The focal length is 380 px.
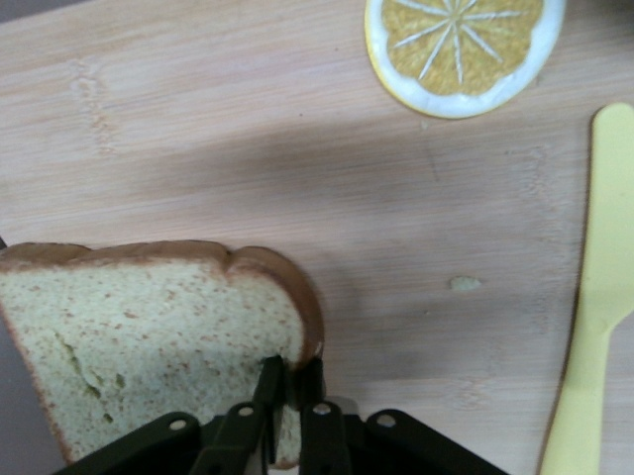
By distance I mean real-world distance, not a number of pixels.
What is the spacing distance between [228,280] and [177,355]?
0.044 meters

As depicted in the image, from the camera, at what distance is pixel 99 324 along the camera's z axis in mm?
160

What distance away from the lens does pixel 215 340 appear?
153mm

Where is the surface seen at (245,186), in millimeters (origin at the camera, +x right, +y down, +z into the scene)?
(-29, -20, 149)

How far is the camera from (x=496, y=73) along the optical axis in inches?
4.75

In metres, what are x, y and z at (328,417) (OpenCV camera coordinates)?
(0.003, 0.053, 0.113)

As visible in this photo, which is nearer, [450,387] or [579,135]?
[579,135]

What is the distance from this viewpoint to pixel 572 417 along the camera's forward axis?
15.9 centimetres

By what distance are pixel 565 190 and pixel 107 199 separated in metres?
0.177

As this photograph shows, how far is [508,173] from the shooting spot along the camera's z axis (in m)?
0.132

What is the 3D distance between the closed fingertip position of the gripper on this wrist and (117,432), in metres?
0.092

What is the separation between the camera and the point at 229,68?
0.135 metres

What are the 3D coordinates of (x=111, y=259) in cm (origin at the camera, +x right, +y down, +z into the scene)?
(-8.3, 0.8, 15.2)

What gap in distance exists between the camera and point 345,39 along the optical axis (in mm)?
127

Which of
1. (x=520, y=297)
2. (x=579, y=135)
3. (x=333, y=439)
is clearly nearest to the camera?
(x=333, y=439)

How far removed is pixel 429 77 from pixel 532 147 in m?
0.042

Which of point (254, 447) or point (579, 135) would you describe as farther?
point (579, 135)

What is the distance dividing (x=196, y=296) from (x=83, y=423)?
98 mm

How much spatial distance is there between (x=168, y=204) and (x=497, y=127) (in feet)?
0.417

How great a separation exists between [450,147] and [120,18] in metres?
0.126

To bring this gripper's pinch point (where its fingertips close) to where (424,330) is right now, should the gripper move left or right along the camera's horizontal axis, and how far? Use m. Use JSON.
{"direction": "right", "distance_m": 0.054}

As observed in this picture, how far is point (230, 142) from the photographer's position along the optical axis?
14.4cm

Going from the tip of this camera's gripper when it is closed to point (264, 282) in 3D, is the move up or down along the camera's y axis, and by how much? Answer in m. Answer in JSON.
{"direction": "up", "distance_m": 0.044}

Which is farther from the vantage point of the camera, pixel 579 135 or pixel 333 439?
pixel 579 135

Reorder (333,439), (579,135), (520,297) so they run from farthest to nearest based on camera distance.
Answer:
(520,297) → (579,135) → (333,439)

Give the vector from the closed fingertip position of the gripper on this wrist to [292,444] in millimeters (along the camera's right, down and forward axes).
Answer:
(-1, 29, 1)

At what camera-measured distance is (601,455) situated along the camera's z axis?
16.5cm
